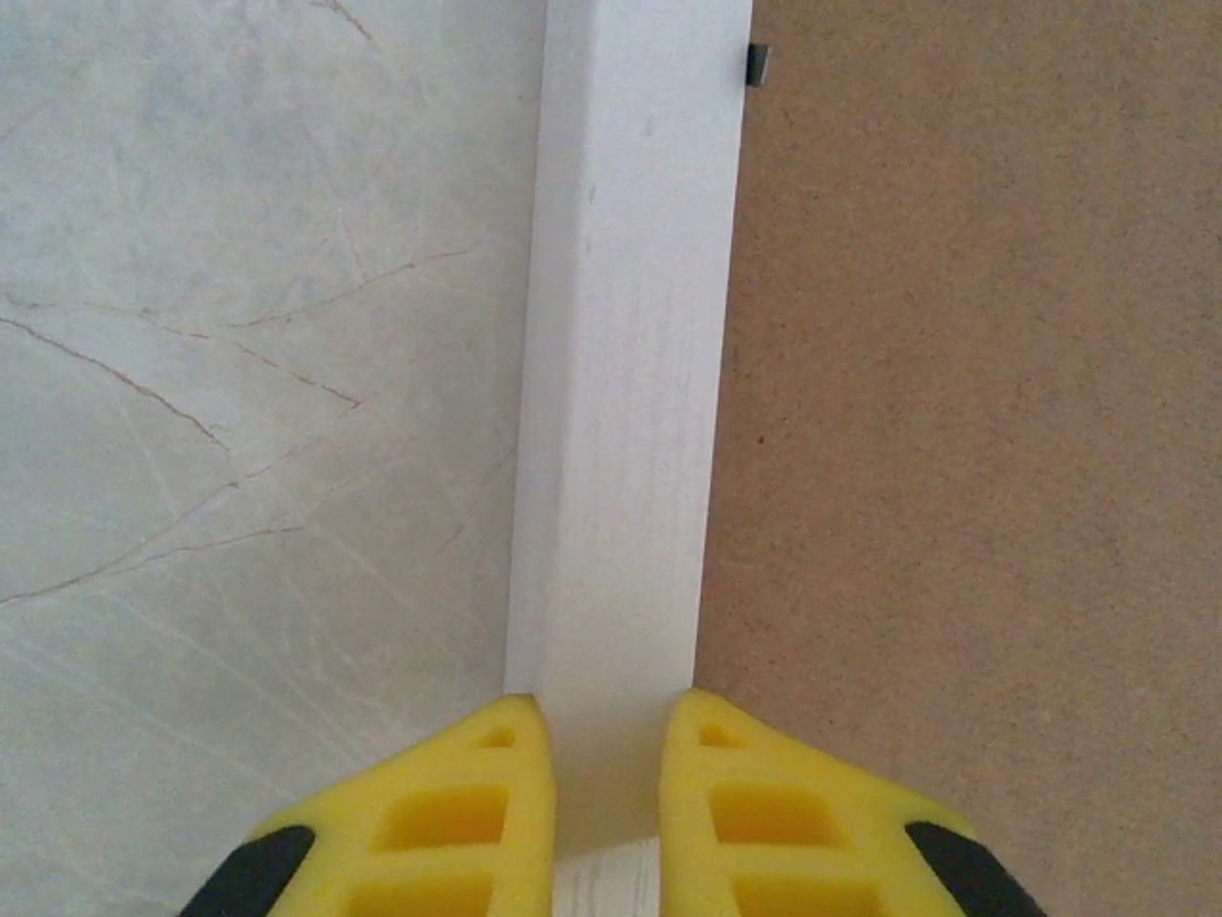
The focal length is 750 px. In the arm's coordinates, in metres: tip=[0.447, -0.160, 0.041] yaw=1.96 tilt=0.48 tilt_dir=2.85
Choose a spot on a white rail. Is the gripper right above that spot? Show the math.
White rail: pixel (621, 383)
Going straight down, the gripper lands at: (606, 744)
Gap right in the image ≈ 0.001 m
Gap up in the image ≈ 0.045 m
Image right, in the arm's axes = (cos(yaw), sin(yaw)) = (cos(1.96), sin(1.96)) = (-0.379, 0.925)
Image up, in the arm's axes = (-sin(yaw), cos(yaw)) = (-0.925, -0.379)
Move = gap right × image right + gap up × image up = 0.001 × (-0.379, 0.925) + 0.045 × (-0.925, -0.379) = (-0.042, -0.016) m
Target = tip + move = (0.447, -0.160) + (-0.042, -0.016) = (0.405, -0.176) m
Length of the move = √((-0.042)² + (-0.016)²) = 0.045 m
Lined up (within 0.02 m)? 0.045 ≥ 0.02, so no
